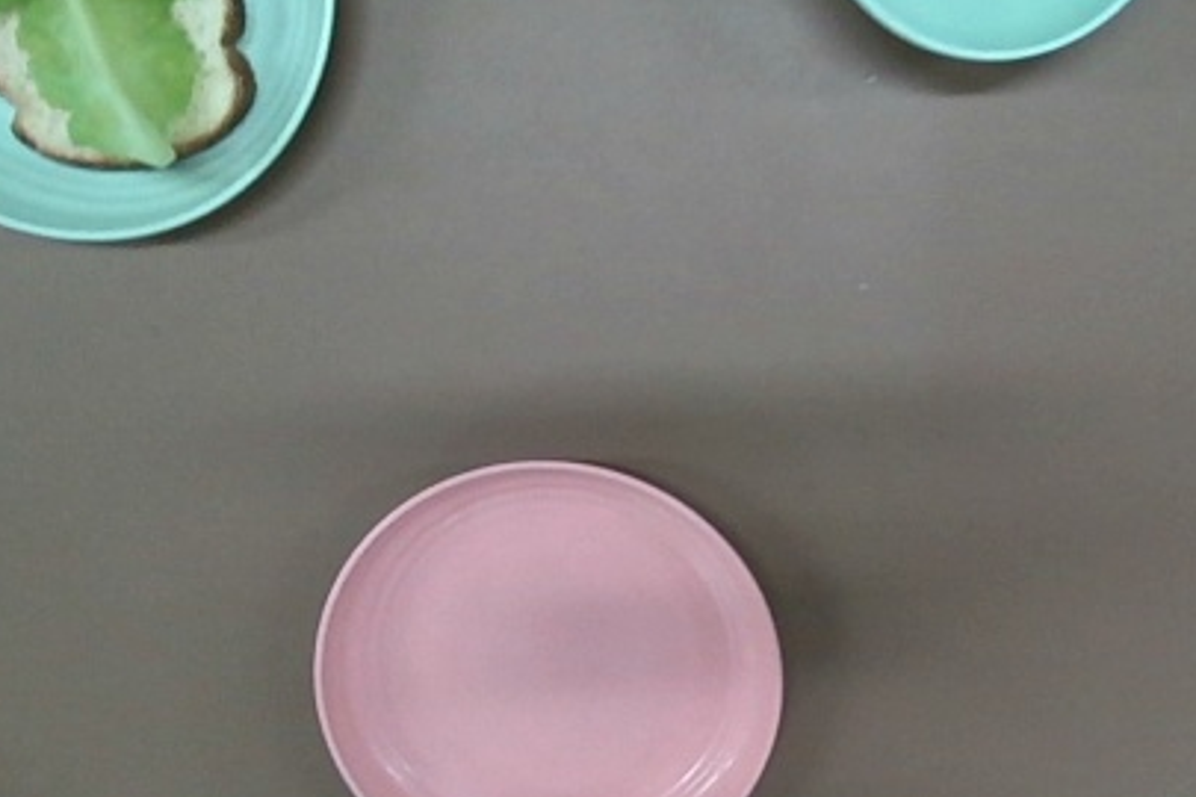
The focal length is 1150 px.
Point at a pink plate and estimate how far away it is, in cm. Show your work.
Location: (547, 656)
Edge pixels: (317, 677), (781, 677)
Apparent span = 781 - 317 = 464 px
True span ≈ 19.7 cm
Distance = focal length · true span / apparent span = 1150 · 19.7 / 464 = 48.8 cm
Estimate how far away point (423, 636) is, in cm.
50.4
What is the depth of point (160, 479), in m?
0.486
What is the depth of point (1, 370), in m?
0.472
